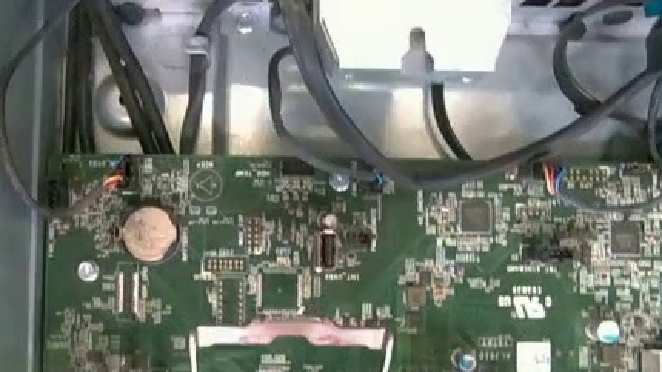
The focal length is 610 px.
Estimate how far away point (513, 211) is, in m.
0.232
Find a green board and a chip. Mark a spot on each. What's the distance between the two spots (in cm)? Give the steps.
Green board: at (485, 272), depth ~ 23.1 cm
Chip: at (474, 211), depth ~ 23.1 cm
Difference across the image ~ 2.4 cm
Depth difference = 23.1 - 23.1 = 0.0 cm
Total distance = sqrt(difference across the image**2 + depth difference**2) = sqrt(2.4**2 + 0.0**2) = 2.4 cm
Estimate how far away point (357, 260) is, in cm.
23.0
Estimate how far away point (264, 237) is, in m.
0.230
